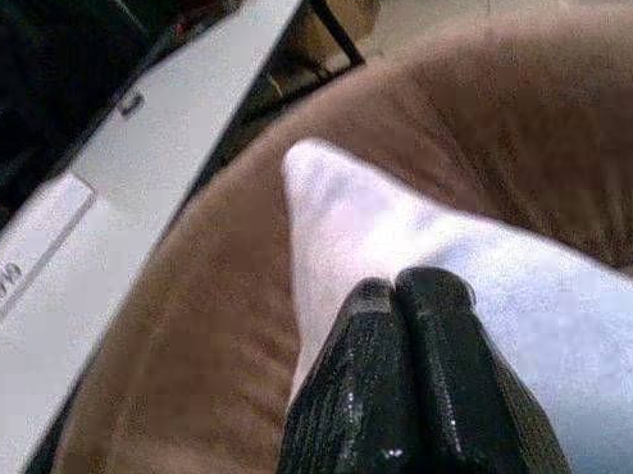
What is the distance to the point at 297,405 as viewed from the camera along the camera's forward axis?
0.068 metres

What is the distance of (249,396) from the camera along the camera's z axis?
1.628 feet

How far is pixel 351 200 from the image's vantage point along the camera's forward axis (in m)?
0.148

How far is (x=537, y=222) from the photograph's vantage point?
564 millimetres

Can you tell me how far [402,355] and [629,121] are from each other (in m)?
0.524

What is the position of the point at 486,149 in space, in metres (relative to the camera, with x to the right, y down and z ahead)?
(0.182, -0.094, 0.548)

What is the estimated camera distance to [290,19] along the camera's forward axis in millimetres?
964

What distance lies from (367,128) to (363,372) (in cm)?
52.8

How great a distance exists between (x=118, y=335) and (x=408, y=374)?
1.735 ft

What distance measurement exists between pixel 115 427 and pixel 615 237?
0.545 metres

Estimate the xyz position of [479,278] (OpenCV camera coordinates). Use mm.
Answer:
(35, 9, 110)

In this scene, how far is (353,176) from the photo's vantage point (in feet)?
0.531

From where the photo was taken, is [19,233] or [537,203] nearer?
[537,203]

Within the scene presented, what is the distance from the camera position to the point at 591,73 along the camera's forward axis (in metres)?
0.487

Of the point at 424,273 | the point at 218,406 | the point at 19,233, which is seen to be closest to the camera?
the point at 424,273

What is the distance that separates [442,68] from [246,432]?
425 mm

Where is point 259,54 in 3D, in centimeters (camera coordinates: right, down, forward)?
(-9.8, -31.8, 92.4)

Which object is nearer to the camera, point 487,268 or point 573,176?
point 487,268

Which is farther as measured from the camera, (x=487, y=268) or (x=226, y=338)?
(x=226, y=338)

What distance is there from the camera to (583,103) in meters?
0.494

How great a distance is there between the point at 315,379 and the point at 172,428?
45.6 cm

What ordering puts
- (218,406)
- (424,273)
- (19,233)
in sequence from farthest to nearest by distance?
(19,233)
(218,406)
(424,273)

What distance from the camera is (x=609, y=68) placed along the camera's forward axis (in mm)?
481
